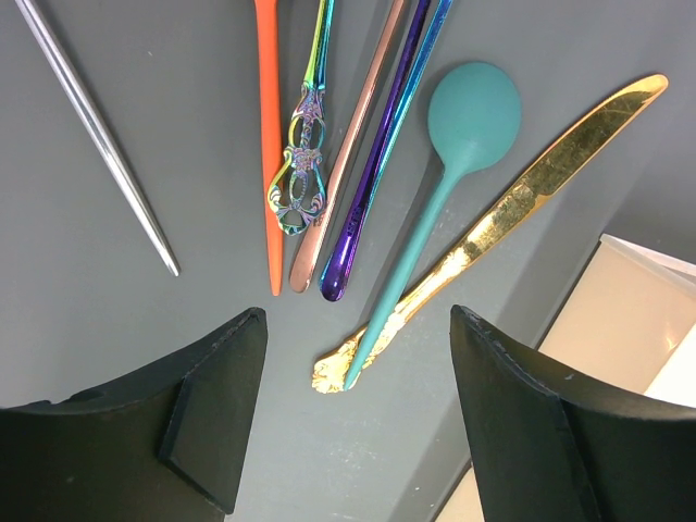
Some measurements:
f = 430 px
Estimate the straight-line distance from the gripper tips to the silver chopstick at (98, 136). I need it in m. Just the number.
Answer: 0.135
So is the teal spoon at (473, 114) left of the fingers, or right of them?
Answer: right
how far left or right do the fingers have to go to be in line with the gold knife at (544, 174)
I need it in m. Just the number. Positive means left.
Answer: -0.088
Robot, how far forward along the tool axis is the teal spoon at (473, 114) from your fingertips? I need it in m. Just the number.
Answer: 0.081
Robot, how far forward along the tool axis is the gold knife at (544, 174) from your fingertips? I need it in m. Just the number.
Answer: 0.080
